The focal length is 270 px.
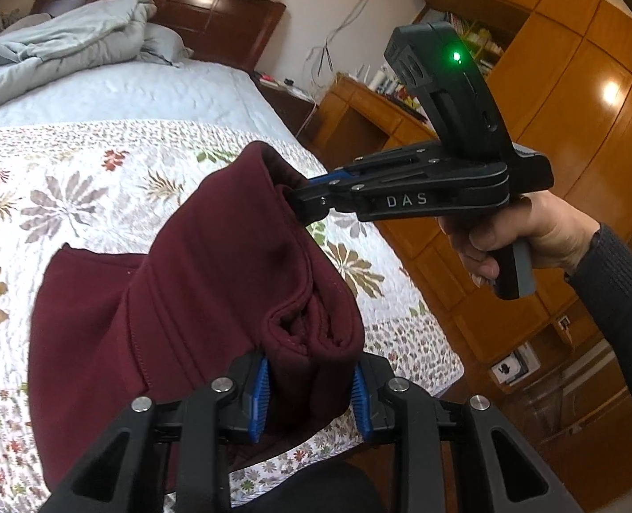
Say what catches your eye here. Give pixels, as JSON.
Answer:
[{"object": "pants", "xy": [203, 299]}, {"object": "quilt", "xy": [44, 174]}]

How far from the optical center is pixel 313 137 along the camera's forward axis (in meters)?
2.264

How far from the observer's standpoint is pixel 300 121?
1.869m

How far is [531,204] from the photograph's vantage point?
126 mm

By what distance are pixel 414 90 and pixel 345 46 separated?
2360 millimetres

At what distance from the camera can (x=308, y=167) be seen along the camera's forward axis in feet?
2.391

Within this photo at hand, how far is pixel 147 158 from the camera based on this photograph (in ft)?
1.437

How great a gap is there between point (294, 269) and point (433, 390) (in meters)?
0.448

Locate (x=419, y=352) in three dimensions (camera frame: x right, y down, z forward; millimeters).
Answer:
(182, 166, 430)

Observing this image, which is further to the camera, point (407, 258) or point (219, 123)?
point (407, 258)

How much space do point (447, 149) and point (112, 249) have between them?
0.375m

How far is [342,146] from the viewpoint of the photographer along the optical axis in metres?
2.179

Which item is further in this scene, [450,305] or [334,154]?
[334,154]

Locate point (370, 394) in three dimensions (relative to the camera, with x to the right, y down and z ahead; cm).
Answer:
(1.7, 4.2, 7.5)

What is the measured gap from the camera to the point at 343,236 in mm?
558

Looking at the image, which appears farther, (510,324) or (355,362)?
(510,324)

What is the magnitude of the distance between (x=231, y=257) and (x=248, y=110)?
1.022m

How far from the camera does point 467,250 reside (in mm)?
168
